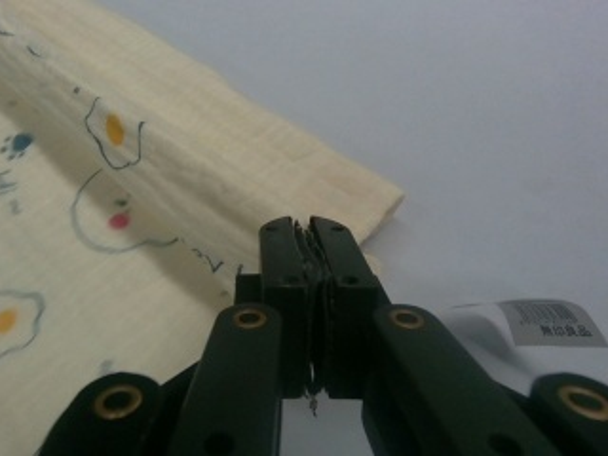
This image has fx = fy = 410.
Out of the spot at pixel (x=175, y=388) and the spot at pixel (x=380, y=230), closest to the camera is the spot at pixel (x=175, y=388).
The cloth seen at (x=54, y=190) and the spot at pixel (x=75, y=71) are 5.6 cm apart.
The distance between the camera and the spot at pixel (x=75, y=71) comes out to 18.0 cm.
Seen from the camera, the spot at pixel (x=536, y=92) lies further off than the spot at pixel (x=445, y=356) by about 15.6 cm.
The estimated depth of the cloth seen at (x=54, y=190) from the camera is 17.8 cm.
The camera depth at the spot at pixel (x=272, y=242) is 9.3 cm.
